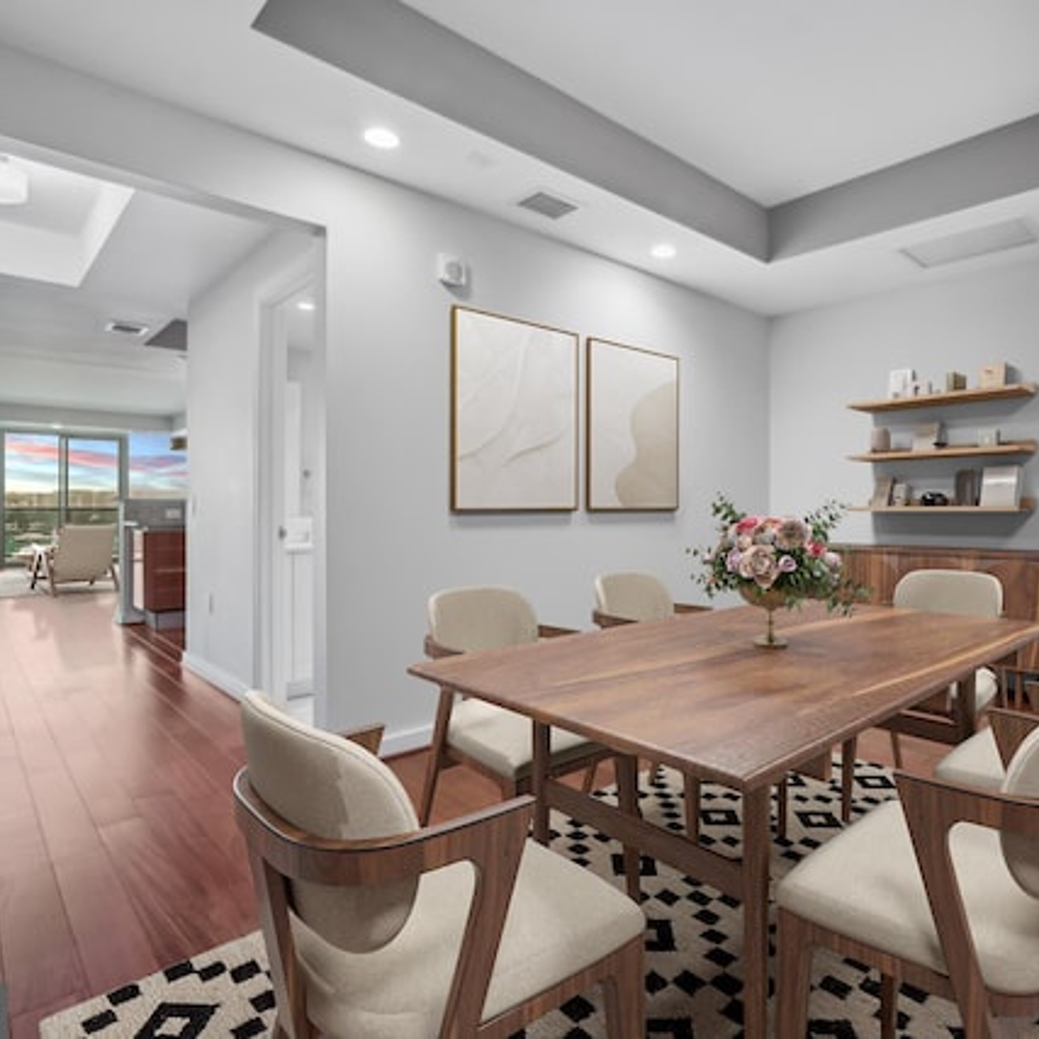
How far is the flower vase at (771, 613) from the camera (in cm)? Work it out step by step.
Endpoints: (754, 585), (774, 649)
Physical span: about 18.9 cm
Span in pixels = sqrt((774 - 754)^2 + (649 - 585)^2) = 67 px
Focal length: about 700 px
Depth = focal length * physical span / span in pixels = 700 * 18.9 / 67 = 197.5 cm
